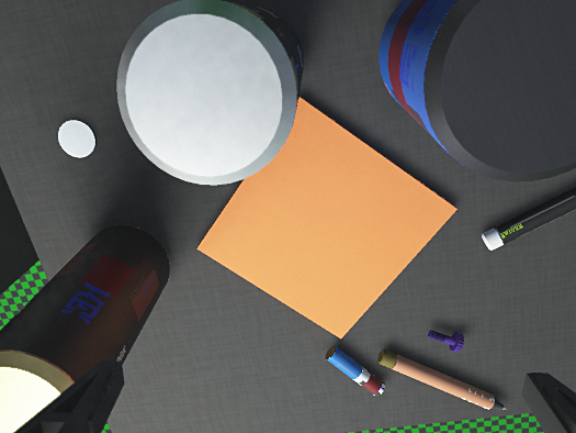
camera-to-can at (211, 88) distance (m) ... 0.144
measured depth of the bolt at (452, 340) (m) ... 0.317
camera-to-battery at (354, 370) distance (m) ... 0.326
